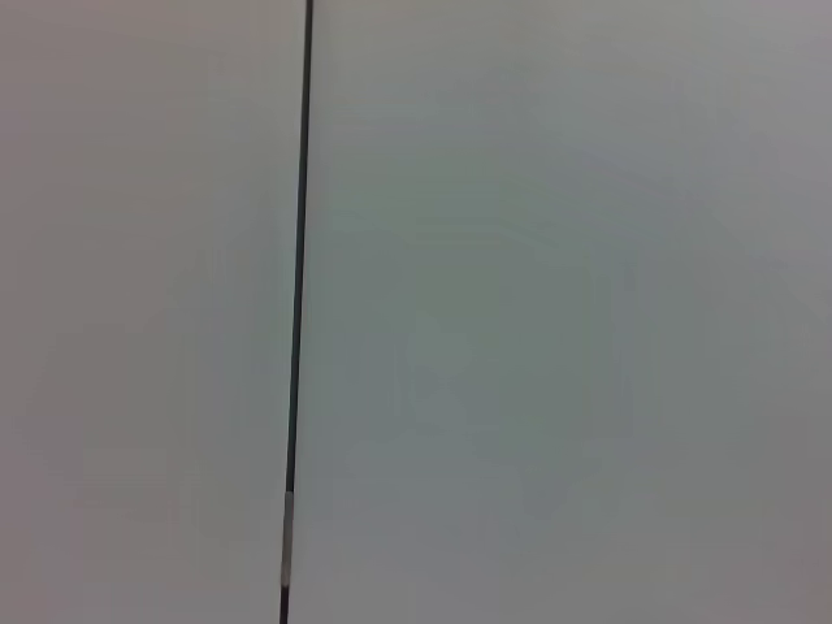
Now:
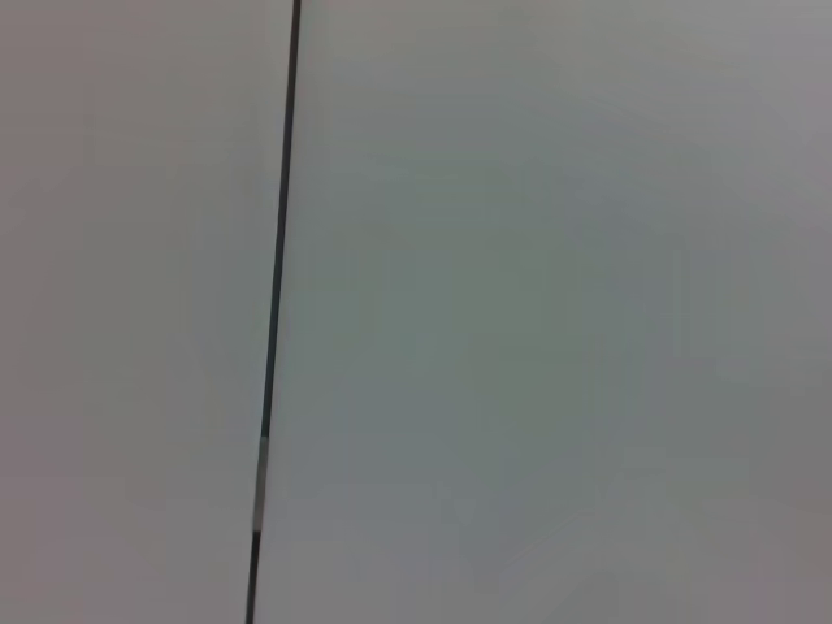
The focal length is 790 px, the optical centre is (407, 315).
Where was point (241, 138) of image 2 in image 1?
[260, 201]
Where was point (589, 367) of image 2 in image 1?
[607, 406]
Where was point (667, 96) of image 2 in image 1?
[669, 140]
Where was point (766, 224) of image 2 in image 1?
[772, 258]
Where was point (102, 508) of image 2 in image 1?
[138, 568]
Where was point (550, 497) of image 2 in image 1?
[576, 536]
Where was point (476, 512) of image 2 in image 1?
[503, 555]
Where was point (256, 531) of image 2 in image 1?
[285, 585]
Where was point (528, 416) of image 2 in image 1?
[550, 457]
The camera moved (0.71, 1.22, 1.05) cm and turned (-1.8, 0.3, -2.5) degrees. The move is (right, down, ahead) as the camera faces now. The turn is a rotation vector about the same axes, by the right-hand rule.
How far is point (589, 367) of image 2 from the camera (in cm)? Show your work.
In image 1: (607, 406)
Lens distortion: small
With the camera's turn undone = (607, 406) rotated by (1.8, -0.3, 2.5) degrees = (598, 389)
Disparity in y = 389 − 367 = 22 px
Pixels from centre = 389 − 315 = 74 px
Depth = (focal length × move down − pixels from centre × move ahead) ÷ disparity = (790 × 1.22 − 74 × 1.05) ÷ 22 = (963.8 − 77.7) ÷ 22 = 886.1 ÷ 22 = 40.3 cm
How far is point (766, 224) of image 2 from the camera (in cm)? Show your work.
In image 1: (772, 258)
Lens distortion: small
With the camera's turn undone = (772, 258) rotated by (1.8, -0.3, 2.5) degrees = (771, 249)
Disparity in y = 249 − 224 = 25 px
Pixels from centre = 249 − 315 = -66 px
Depth = (focal length × move down − pixels from centre × move ahead) ÷ disparity = (790 × 1.22 − (-66) × 1.05) ÷ 25 = (963.8 − (-69.3)) ÷ 25 = 1033.1 ÷ 25 = 41.3 cm
